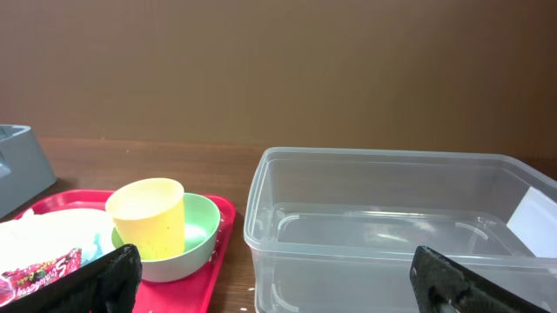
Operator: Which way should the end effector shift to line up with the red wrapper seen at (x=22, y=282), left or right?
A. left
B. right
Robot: A
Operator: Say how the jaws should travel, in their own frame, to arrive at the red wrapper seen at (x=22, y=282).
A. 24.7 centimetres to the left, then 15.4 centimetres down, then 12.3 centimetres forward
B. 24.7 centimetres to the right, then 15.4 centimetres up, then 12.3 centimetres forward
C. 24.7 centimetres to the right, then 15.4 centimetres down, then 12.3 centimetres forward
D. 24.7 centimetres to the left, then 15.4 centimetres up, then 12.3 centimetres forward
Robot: A
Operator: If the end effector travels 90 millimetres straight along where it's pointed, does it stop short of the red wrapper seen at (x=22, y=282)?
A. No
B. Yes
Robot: B
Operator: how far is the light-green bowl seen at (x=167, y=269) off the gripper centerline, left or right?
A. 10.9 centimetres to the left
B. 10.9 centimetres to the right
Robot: A
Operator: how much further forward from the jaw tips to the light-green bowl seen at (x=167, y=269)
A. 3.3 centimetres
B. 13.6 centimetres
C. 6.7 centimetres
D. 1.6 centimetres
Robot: B
